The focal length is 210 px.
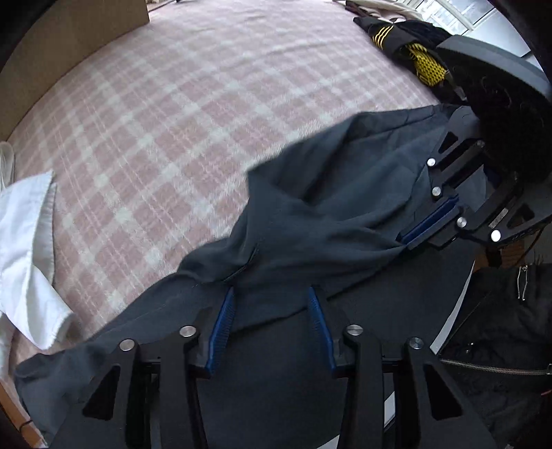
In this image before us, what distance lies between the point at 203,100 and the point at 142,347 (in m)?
0.185

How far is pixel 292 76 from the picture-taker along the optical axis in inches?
7.07

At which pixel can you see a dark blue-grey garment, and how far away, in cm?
(328, 214), 14.4 cm

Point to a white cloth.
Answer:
(23, 241)

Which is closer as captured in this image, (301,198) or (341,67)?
(301,198)

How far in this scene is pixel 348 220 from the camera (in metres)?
0.145

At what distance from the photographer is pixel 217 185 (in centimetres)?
14.4

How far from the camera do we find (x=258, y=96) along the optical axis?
0.164 meters

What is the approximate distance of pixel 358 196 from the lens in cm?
15.1

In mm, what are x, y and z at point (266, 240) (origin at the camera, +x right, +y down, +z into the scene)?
(-4, 4, 129)

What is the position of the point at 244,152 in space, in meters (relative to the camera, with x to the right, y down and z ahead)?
(-0.022, -0.062, 0.153)

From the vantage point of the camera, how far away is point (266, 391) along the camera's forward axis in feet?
0.398

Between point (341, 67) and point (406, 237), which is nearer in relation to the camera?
point (406, 237)

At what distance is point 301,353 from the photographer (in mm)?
132

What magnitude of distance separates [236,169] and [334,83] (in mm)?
166

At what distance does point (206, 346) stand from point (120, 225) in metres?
0.108

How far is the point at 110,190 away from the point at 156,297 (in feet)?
0.287

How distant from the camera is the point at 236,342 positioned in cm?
12.7

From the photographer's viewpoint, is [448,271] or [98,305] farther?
[448,271]
